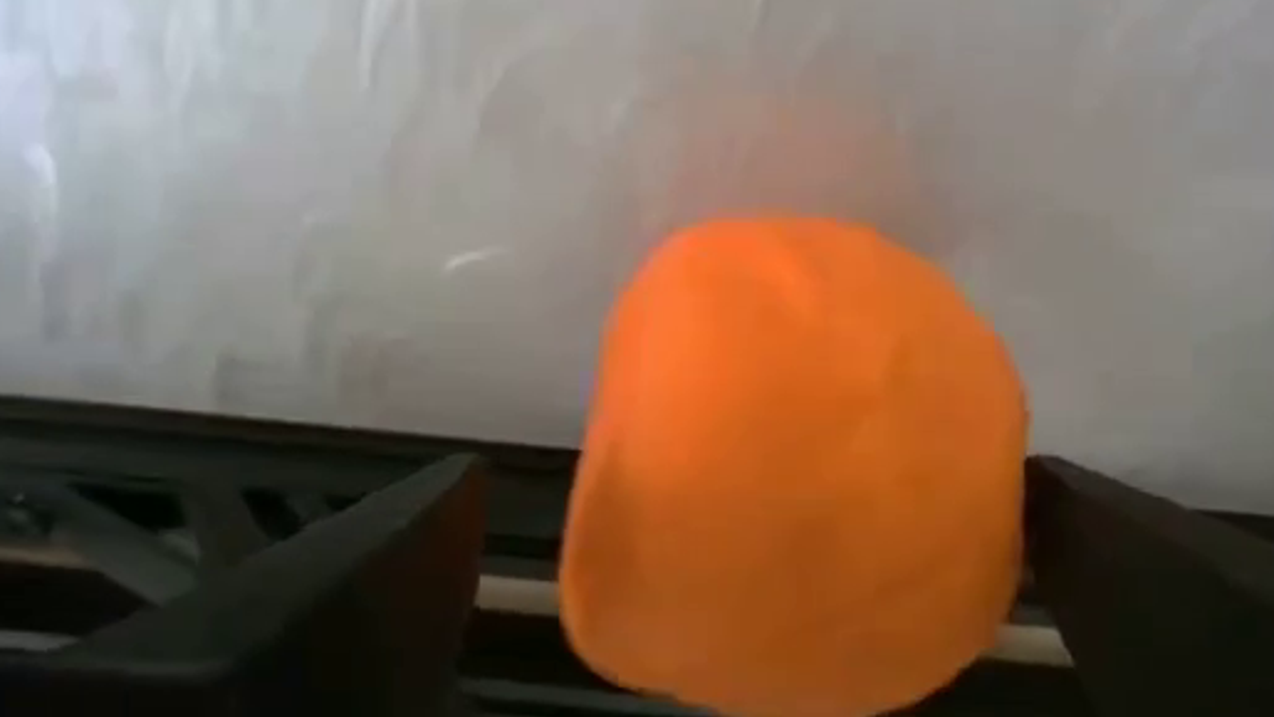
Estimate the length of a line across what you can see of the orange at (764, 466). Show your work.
Actual span ≈ 5.7 cm
Edge pixels: (587, 437), (1023, 509)
Span in the image = √((1023 − 587)² + (509 − 437)²) = 442 px
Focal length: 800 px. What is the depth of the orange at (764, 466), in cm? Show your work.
Depth = focal length × actual span ÷ span in the image = 800 × 5.7 ÷ 442 = 10.3 cm
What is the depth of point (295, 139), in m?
0.139
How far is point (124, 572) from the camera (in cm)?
16.0
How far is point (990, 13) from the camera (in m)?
0.134
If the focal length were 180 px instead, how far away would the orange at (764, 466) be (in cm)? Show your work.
Depth = focal length × actual span ÷ span in the image = 180 × 5.7 ÷ 442 = 2.3 cm
